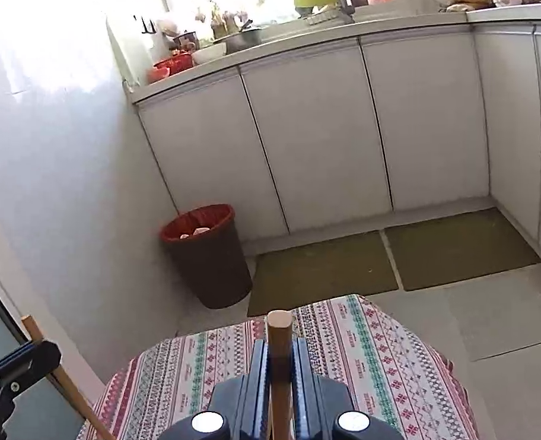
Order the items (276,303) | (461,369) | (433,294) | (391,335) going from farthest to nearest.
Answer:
(276,303)
(433,294)
(461,369)
(391,335)

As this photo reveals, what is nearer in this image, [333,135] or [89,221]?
[89,221]

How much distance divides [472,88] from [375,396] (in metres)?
1.087

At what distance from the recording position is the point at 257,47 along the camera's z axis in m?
1.105

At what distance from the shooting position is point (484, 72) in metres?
1.013

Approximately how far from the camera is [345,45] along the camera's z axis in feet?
3.553

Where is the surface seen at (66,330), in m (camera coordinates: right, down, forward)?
(-0.467, 0.237, 0.709)

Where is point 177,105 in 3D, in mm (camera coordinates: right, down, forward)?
(-330, -410, 1230)

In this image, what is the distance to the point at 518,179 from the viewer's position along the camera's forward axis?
0.971 metres

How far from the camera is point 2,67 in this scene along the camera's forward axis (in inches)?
24.78

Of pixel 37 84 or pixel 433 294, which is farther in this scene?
pixel 433 294

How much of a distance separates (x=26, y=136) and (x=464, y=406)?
3.327 feet

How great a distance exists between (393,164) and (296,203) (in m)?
0.388

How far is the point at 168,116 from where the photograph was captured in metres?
1.248

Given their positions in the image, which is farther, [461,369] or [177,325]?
[177,325]

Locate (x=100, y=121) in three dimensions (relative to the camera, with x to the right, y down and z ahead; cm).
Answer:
(-52.2, -31.5, 101.6)

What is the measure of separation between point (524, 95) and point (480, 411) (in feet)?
2.732

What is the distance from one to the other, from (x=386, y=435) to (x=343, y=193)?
129.3 cm

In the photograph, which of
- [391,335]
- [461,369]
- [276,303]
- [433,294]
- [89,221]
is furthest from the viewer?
[276,303]

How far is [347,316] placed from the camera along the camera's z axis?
0.655 m

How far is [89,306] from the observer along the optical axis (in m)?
0.812

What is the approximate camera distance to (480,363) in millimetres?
731

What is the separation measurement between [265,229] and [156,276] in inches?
18.38
